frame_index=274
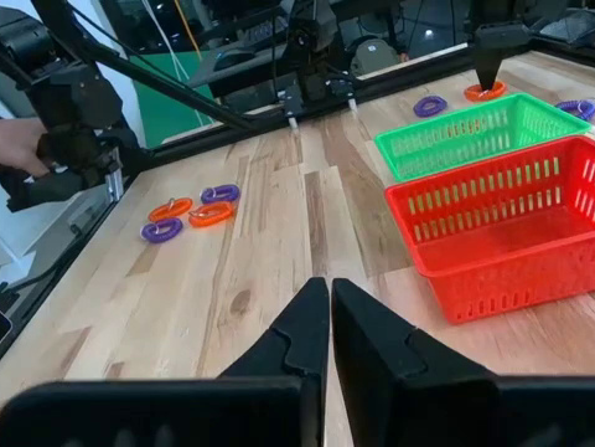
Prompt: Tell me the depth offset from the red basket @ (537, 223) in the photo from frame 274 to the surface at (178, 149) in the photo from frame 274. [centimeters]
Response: About 43.1 centimetres.

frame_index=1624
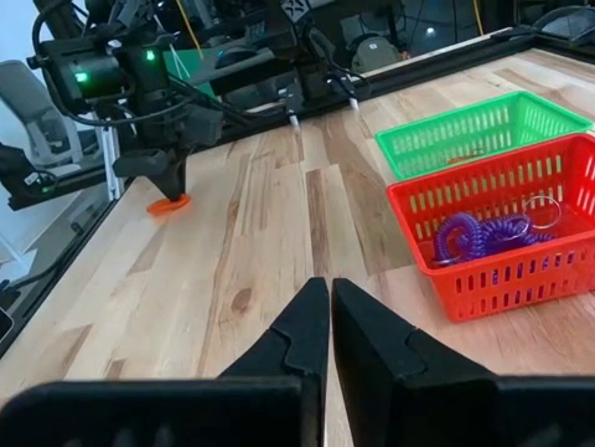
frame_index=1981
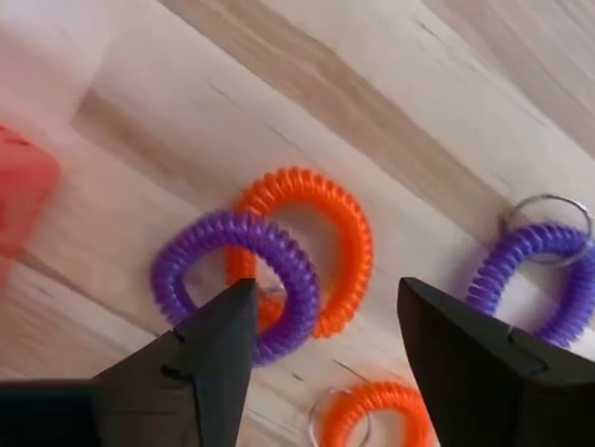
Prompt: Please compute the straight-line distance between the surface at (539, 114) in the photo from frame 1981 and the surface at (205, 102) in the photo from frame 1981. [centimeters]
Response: About 10.3 centimetres.

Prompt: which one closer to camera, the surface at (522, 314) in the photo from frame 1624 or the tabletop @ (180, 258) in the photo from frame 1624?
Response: The surface at (522, 314) in the photo from frame 1624.

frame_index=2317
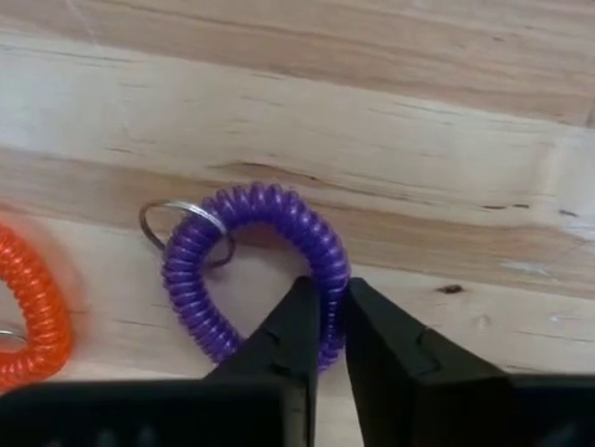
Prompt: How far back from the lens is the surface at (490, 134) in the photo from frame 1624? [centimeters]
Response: About 40.4 centimetres.

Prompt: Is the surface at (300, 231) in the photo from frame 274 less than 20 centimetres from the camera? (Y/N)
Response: N.

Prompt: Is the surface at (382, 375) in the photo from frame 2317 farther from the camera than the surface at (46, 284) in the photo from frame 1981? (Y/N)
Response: N.

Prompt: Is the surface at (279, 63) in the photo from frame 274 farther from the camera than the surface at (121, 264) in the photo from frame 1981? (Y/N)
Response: Y.

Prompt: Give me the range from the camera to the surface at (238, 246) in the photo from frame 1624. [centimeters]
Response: About 43.0 centimetres.

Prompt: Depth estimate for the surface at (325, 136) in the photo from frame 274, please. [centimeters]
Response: About 63.2 centimetres.

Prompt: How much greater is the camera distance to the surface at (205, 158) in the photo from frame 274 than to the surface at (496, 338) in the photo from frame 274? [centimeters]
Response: About 46.3 centimetres.

